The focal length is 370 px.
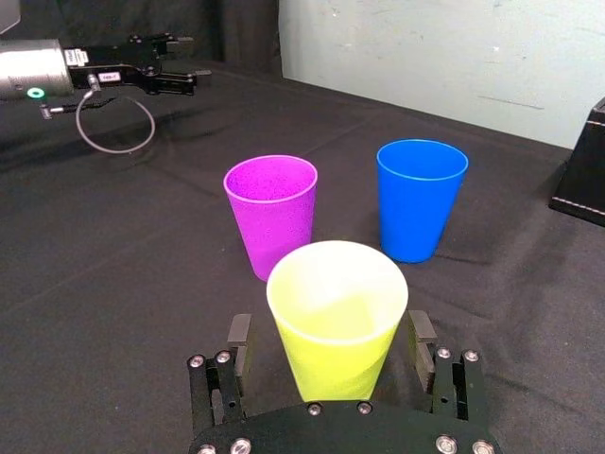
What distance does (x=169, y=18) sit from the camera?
0.827 meters

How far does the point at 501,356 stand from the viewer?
9.05 inches

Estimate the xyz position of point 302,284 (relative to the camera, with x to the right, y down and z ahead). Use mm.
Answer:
(-2, 27, 193)

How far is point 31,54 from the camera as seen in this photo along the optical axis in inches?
14.65

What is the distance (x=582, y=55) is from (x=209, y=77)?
1.935 feet

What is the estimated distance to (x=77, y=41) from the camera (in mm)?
733

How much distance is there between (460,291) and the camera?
273mm

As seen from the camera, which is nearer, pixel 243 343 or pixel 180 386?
pixel 243 343

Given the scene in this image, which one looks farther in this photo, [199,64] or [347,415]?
[199,64]

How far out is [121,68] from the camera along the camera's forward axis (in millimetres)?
411

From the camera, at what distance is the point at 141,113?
598 mm

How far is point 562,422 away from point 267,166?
23.9 cm

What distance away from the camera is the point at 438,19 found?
72.9cm

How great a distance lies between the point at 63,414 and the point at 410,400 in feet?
0.649

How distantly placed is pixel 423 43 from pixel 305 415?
32.75 inches

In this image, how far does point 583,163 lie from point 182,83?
0.410 m

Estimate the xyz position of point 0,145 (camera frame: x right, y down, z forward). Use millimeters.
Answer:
(-428, -123, 517)

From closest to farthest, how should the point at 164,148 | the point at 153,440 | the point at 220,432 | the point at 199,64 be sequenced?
the point at 220,432 < the point at 153,440 < the point at 164,148 < the point at 199,64

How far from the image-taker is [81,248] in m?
0.329

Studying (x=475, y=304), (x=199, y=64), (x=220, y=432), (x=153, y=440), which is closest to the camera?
(x=220, y=432)

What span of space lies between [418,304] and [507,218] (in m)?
0.143

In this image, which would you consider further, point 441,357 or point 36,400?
point 36,400

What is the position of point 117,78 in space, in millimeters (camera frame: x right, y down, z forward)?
(-212, -175, 416)
